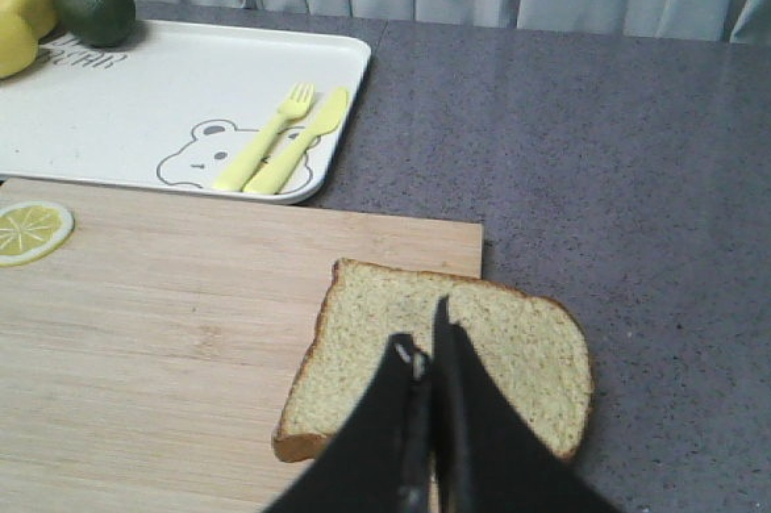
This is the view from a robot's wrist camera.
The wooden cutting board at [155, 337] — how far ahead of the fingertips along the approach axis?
approx. 0.203 metres
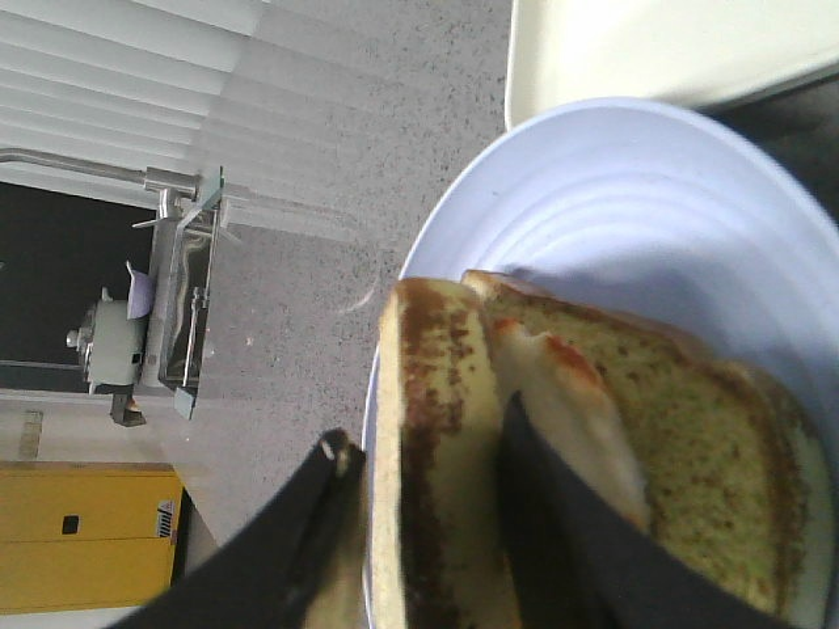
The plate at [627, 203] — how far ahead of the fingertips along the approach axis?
approx. 0.089 metres
